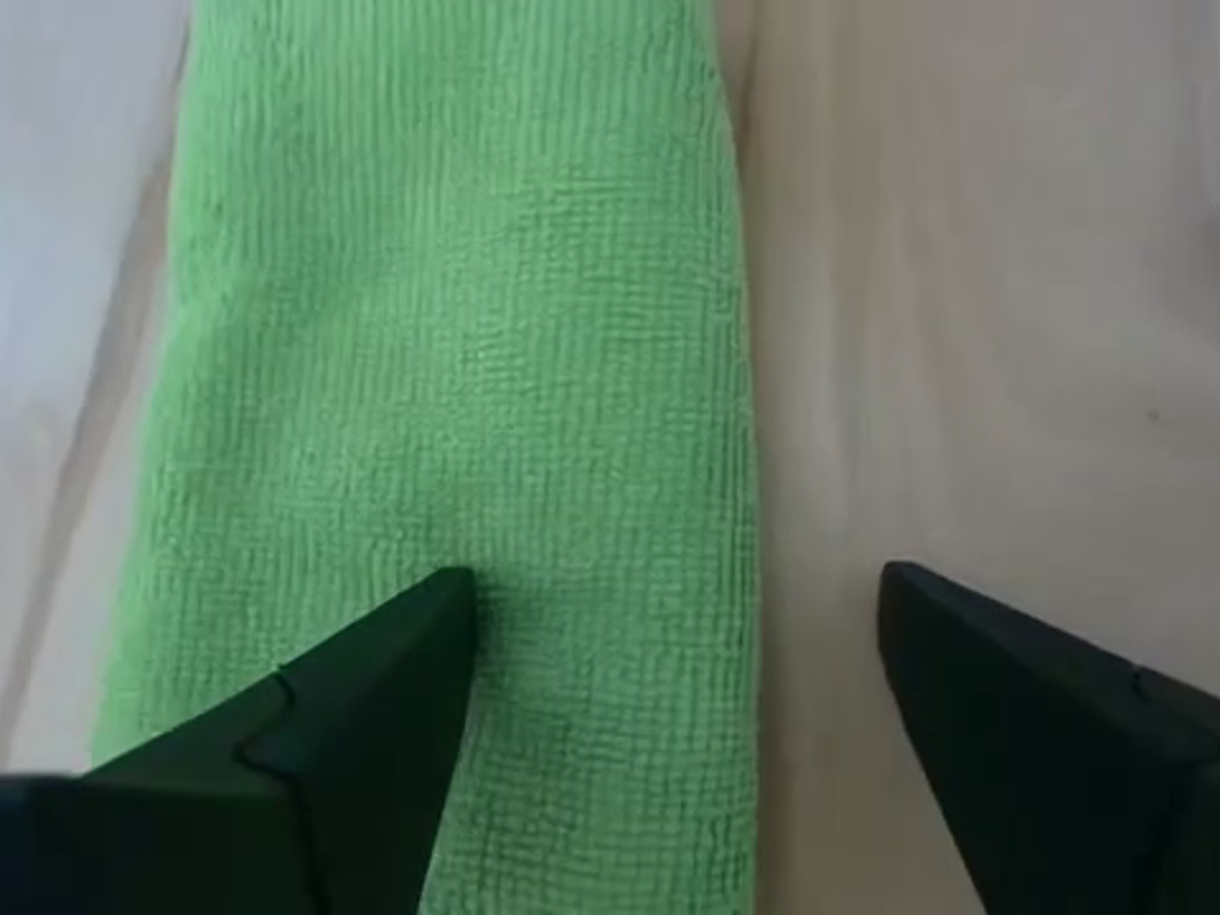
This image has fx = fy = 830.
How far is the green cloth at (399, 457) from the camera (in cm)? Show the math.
True size ~ 8.8 cm
Opposite edges: (143, 457), (751, 457)
Size in the image = 751 - 143 = 608 px
Depth = focal length * true size / size in the image = 830 * 8.8 / 608 = 12.0 cm
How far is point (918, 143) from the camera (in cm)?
11.5
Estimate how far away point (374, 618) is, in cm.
8.7
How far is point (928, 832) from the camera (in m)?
0.097
